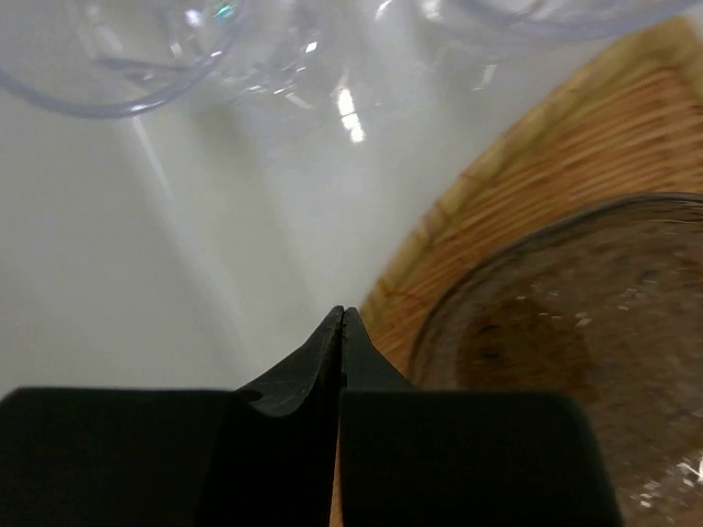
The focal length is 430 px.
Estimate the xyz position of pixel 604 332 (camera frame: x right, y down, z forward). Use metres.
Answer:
(0.096, 0.028, 0.169)

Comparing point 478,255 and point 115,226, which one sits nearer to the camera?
point 478,255

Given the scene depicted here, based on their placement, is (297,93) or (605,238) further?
(297,93)

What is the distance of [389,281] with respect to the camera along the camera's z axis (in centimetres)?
15.5

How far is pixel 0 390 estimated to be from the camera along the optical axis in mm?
237

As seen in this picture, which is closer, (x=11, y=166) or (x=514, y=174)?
(x=514, y=174)

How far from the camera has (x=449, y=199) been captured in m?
0.143

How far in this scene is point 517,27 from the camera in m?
0.162

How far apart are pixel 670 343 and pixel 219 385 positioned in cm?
20.5

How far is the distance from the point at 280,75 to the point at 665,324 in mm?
182

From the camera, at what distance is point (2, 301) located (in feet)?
0.721

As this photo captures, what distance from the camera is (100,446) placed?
31 millimetres

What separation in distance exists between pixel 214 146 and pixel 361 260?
8.1 centimetres

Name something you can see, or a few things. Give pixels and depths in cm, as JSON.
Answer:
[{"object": "orange woven tray", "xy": [527, 187], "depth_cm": 14.7}, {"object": "smoky saucer", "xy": [560, 329], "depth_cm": 17.0}]

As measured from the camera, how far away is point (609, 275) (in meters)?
0.161

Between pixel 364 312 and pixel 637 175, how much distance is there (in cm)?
10.5

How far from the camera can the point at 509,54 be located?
165 millimetres

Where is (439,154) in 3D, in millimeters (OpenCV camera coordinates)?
(33, -44, 179)
